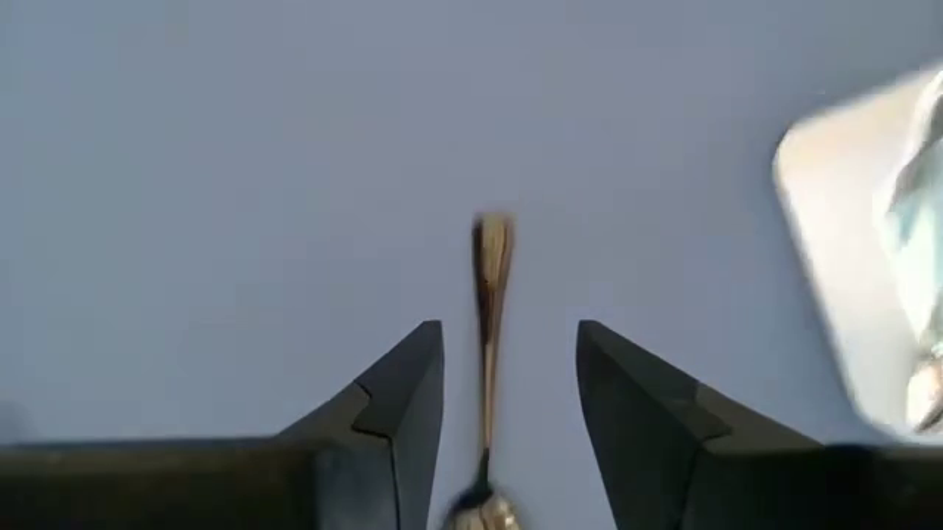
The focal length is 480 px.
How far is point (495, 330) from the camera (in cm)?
24.0
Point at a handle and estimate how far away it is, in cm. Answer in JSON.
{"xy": [492, 234], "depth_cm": 23.8}
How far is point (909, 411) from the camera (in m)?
0.253
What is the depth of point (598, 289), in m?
0.245
